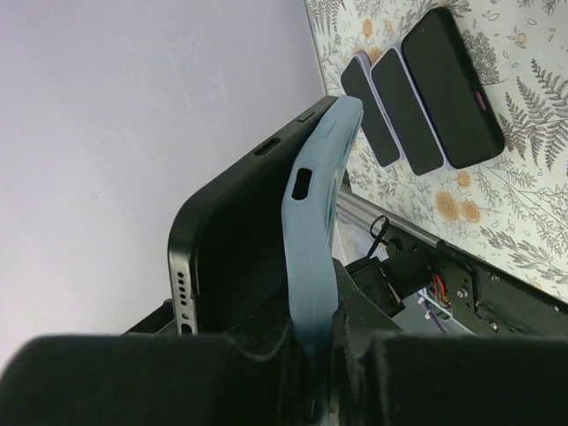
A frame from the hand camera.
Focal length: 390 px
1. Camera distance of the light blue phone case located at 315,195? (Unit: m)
About 0.115 m from the camera.
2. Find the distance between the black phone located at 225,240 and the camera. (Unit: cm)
I'd estimate 10.6 cm.
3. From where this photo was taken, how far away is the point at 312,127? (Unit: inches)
5.8 in, roughly.
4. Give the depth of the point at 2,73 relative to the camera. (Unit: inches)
Roughly 22.6 in from the viewpoint.
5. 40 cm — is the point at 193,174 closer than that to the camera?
no
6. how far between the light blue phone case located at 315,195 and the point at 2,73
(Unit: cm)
roughly 63.9 cm
